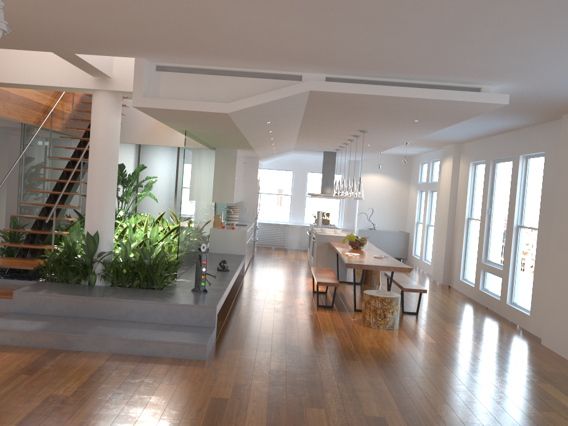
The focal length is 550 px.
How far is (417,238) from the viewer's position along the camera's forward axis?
13.5 m

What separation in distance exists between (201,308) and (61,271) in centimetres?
184

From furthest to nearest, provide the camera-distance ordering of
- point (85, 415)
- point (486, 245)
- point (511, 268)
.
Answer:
1. point (486, 245)
2. point (511, 268)
3. point (85, 415)

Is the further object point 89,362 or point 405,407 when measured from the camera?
point 89,362

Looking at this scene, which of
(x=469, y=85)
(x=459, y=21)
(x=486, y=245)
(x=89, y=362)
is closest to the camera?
(x=459, y=21)

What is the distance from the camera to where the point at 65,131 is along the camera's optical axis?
28.9 feet

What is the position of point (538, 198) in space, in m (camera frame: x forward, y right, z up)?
(7.39, 3.42, 0.19)

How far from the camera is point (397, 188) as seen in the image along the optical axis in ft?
47.2

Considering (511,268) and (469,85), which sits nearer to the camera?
(469,85)

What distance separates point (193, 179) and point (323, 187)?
5.09 m

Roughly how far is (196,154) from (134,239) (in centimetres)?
155

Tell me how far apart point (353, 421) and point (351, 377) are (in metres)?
0.95

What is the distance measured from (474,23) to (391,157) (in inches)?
438

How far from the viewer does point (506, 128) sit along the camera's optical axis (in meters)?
7.84

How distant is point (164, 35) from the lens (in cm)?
411

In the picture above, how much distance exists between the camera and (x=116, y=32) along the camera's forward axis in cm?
412

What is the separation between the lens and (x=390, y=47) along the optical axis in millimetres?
4029

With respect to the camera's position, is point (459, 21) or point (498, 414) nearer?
point (459, 21)

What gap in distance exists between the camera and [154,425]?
3.58m

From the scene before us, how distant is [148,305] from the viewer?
5559 mm

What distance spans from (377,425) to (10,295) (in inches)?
156

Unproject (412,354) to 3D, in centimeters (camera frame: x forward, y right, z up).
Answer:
(567, 133, -147)

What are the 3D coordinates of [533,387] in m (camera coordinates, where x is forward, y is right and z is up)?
(4.94, 2.24, -1.57)
